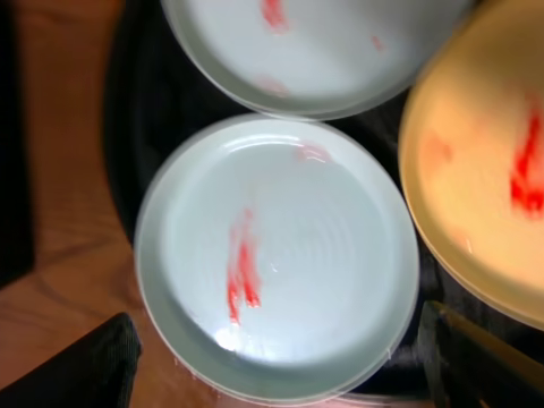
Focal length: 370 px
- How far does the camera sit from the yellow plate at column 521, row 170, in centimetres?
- It's about 21.2 centimetres away.
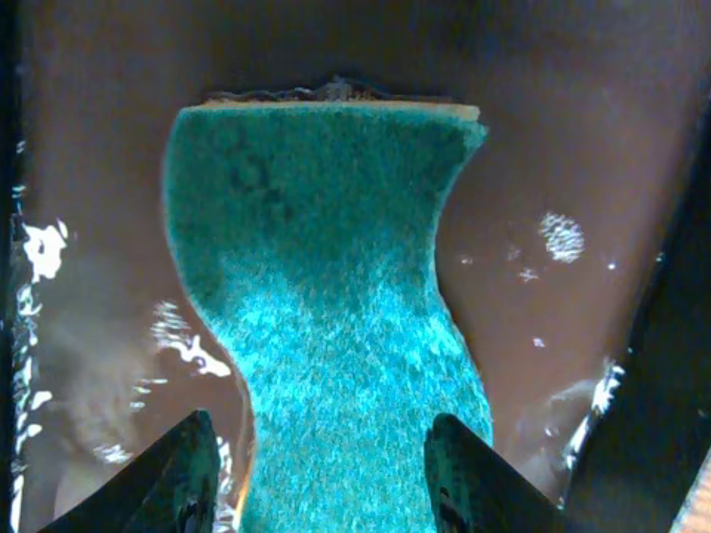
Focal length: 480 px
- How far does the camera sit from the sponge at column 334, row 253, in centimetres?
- It's about 12.9 centimetres away.
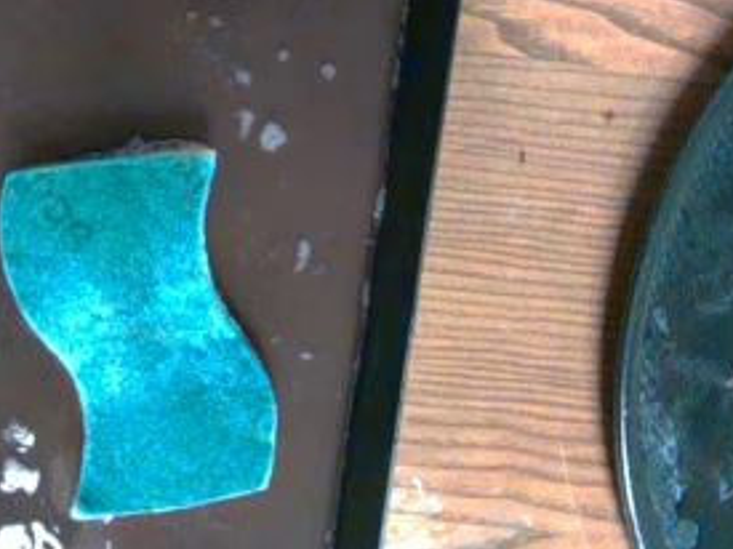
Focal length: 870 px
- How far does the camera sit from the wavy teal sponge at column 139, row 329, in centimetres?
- It's about 27.9 centimetres away.
